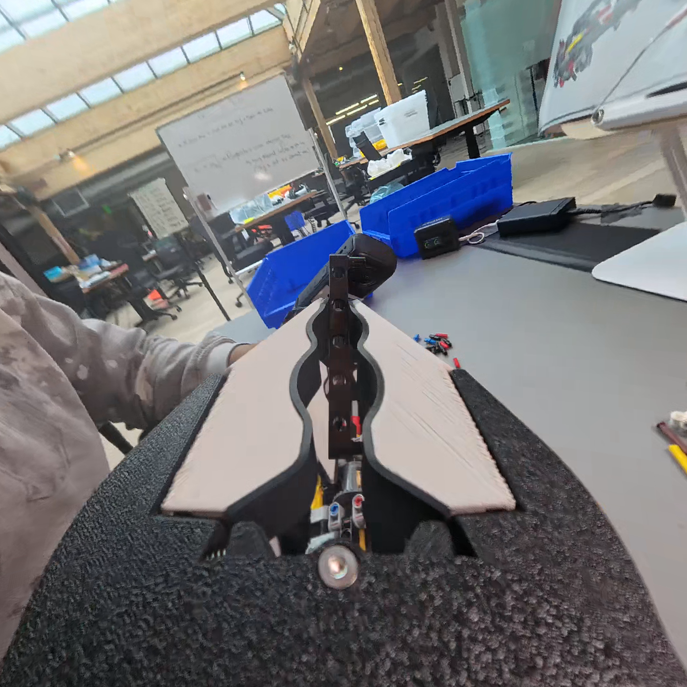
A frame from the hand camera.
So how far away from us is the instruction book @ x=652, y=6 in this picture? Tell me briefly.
About 286 mm from the camera.
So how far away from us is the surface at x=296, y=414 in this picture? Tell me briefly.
About 82 mm from the camera.
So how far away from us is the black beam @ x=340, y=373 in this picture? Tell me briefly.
About 128 mm from the camera.
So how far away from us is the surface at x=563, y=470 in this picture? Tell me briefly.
About 71 mm from the camera.
